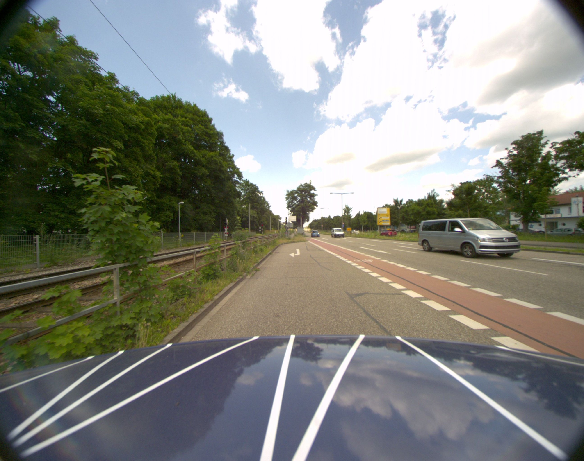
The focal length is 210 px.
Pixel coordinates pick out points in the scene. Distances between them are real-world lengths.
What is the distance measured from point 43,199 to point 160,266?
15.6m

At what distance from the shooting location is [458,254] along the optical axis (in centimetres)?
1171

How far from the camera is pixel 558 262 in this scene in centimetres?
873

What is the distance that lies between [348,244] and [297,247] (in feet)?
18.9

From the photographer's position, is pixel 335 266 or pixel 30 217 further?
pixel 30 217

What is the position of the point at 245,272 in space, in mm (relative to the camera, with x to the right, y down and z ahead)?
(-1670, 1394, 7268)

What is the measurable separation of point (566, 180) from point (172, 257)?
1765 inches

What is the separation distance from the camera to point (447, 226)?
12329mm

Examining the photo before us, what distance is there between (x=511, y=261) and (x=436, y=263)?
320 centimetres

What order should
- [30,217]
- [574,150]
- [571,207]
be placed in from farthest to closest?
[571,207], [574,150], [30,217]

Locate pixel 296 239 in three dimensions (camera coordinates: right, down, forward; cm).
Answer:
(50, 86, 2827)

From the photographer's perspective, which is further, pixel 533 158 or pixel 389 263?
pixel 533 158

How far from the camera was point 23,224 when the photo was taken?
1106cm

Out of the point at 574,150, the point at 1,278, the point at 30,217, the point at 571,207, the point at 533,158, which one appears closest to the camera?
the point at 1,278

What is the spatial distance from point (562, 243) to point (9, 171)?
47.3 meters

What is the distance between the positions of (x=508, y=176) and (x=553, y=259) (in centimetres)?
3078

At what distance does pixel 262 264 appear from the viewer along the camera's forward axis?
1033 centimetres

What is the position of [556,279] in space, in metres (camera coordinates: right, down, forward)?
(7.74, 1.37, 6.03)

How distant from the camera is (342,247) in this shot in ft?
59.1

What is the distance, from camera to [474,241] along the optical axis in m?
10.1

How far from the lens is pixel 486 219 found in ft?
199

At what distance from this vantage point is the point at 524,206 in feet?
98.8

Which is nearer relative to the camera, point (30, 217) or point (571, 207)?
point (30, 217)
